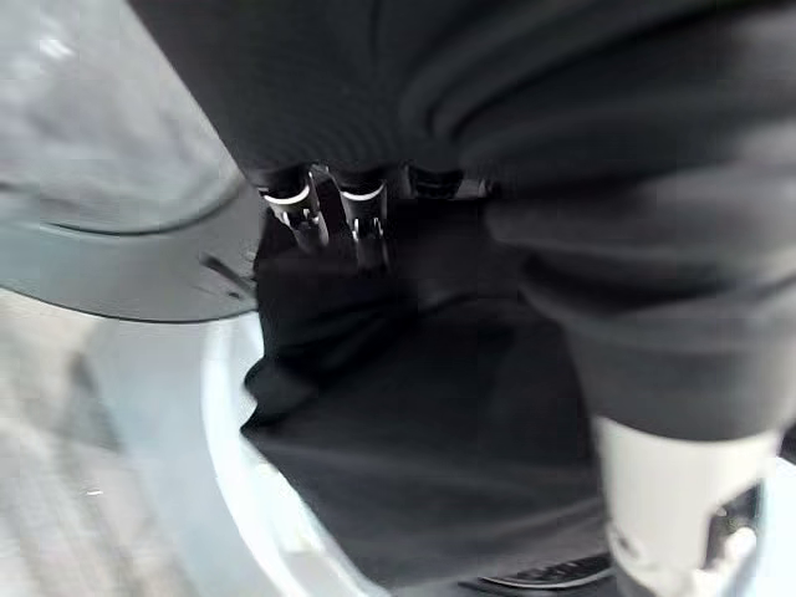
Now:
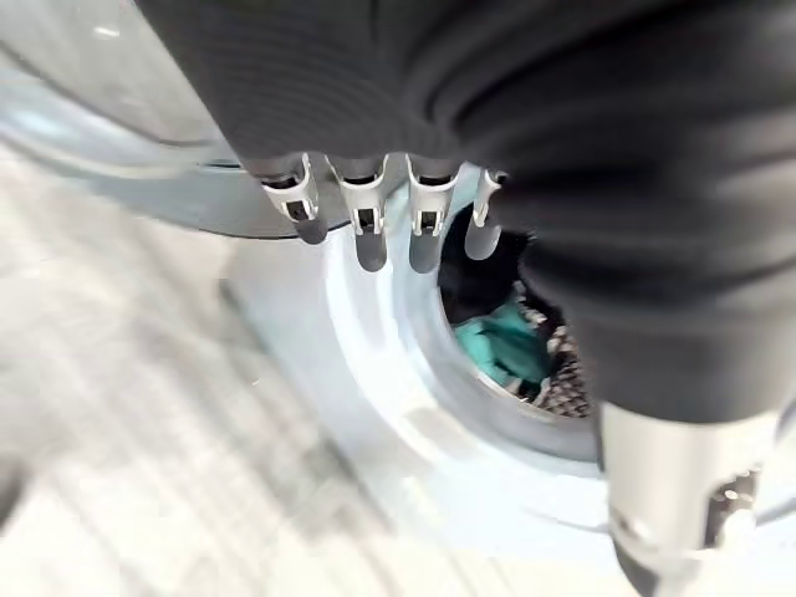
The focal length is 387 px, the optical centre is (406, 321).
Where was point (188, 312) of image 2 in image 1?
[14, 390]
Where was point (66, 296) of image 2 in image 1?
out of view
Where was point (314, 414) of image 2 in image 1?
[166, 538]
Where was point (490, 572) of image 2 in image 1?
out of view
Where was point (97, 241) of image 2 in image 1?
out of view
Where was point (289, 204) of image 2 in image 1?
on the gripper
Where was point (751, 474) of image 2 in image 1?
on the gripper
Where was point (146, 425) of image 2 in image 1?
out of view
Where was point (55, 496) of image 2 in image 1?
out of view
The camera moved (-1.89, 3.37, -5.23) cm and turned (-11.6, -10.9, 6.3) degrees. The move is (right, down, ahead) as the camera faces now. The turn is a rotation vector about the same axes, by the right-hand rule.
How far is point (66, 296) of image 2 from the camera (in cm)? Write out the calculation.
In image 1: out of view, so can't triangulate
Estimated depth ≈ 45.0 cm
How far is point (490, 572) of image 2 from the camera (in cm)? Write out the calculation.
In image 1: out of view, so can't triangulate
Estimated depth ≈ 74.1 cm
